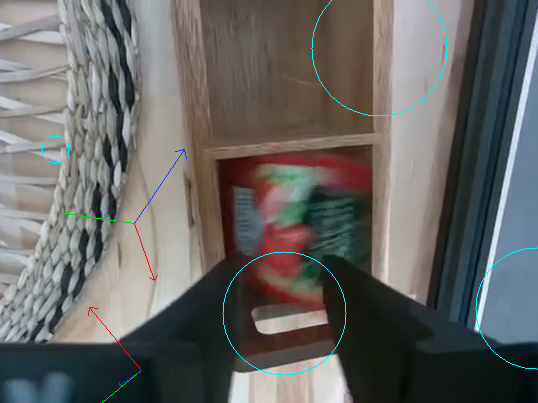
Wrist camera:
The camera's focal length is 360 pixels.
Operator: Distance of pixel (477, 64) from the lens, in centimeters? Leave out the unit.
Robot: 19.5
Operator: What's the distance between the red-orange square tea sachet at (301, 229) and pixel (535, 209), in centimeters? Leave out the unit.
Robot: 156.3
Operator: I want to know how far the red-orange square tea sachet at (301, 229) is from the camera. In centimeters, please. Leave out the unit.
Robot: 11.0
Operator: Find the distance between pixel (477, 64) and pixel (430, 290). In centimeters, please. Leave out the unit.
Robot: 13.1
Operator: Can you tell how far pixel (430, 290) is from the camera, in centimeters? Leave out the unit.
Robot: 23.0
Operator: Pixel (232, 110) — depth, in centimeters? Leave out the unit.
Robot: 16.9
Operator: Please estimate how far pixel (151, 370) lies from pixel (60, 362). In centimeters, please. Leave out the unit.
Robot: 0.9
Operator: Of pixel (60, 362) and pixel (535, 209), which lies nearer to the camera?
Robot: pixel (60, 362)
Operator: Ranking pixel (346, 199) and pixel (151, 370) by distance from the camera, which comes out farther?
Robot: pixel (346, 199)
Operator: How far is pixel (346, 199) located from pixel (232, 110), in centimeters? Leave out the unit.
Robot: 8.1
